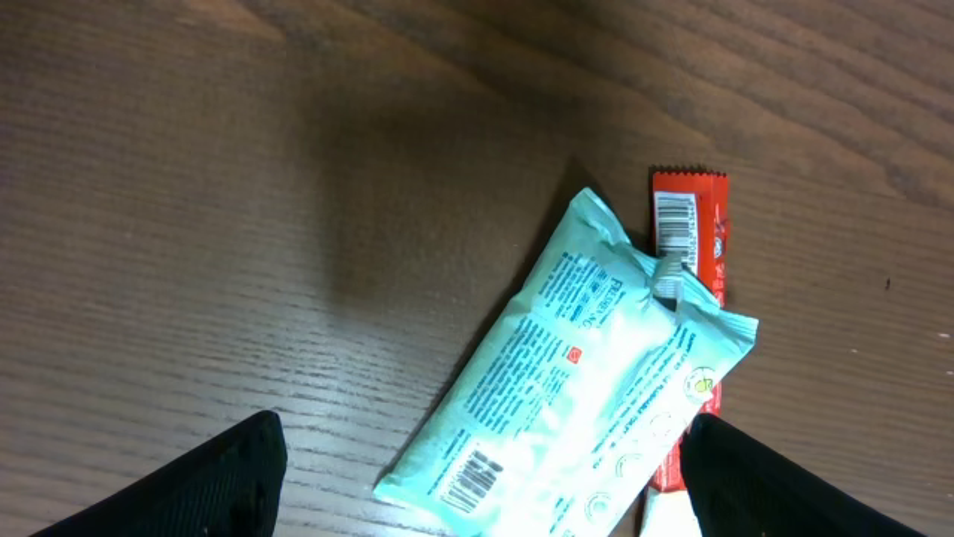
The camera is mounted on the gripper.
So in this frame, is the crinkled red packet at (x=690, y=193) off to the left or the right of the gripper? Right.
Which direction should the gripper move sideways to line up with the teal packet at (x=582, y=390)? Right.
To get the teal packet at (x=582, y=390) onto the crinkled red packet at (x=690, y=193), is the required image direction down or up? Up.
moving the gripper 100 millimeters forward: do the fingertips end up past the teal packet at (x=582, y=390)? Yep.
